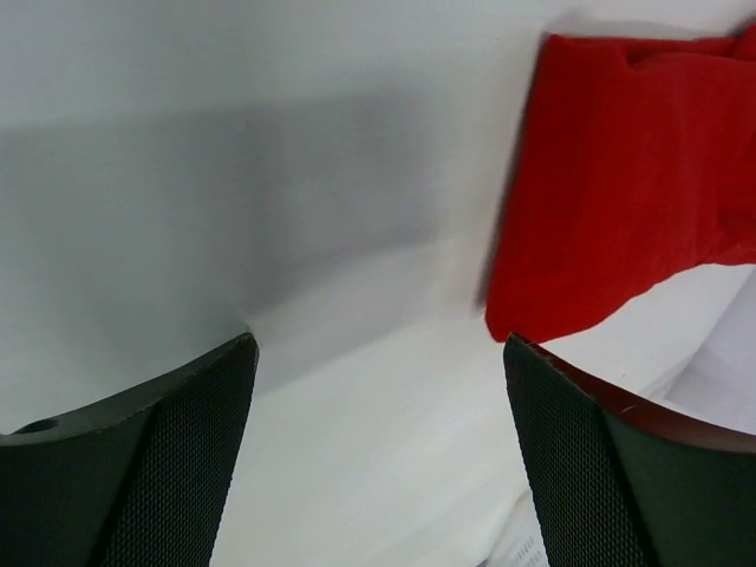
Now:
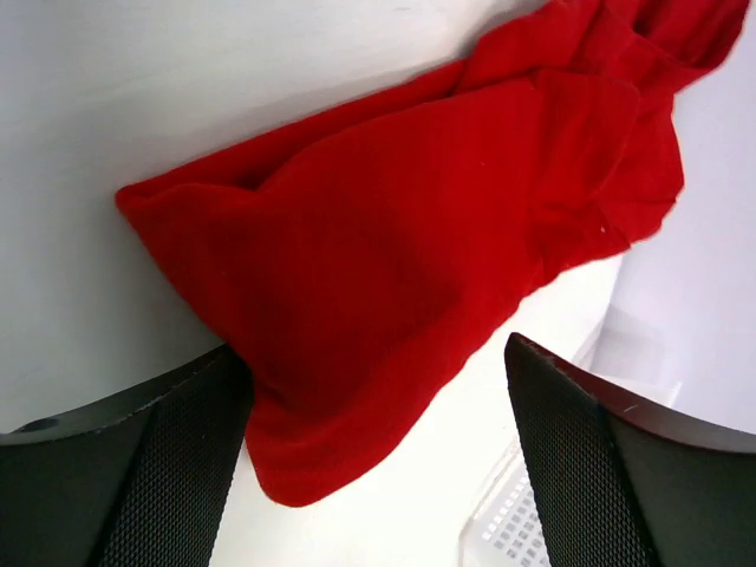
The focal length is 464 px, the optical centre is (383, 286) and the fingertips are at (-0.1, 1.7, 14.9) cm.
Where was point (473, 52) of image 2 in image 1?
[742, 32]
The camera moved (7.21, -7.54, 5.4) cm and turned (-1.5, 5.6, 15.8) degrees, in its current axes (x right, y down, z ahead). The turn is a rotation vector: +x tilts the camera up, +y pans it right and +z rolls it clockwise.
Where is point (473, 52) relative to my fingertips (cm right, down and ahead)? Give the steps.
Same point in image 1: (742, 32)
Lens distortion: small
With the camera's turn undone = (742, 32) rotated by (1.5, -5.6, -15.8) degrees = (602, -47)
Parallax in x = 602 - 473 = 129 px
Pixels from centre = 602 - 383 = 219 px
Depth = (focal length · move right - pixels from centre · move ahead) / parallax = (464 · 7.21 - 219 · 5.4) / 129 = (3345.44 - 1182.6) / 129 = 2162.84 / 129 = 16.8 cm
Right of the camera = (x - centre x) · depth / focal length = (473 - 383) · 16.8 / 464 = 3.3 cm
Down from the camera = (y - centre y) · depth / focal length = (52 - 286) · 16.8 / 464 = -8.5 cm
Offset = (right, down, depth) - fingertips = (3.3, -8.5, 16.8) - (-0.1, 1.7, 14.9) = (3.4, -10.2, 1.9) cm
If I closed now, would that point be between the fingertips? no
